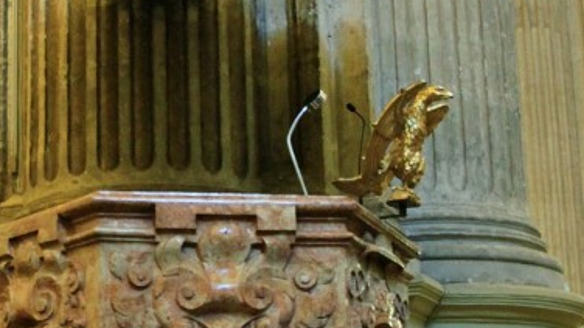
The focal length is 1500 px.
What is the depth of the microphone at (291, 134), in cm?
432.0
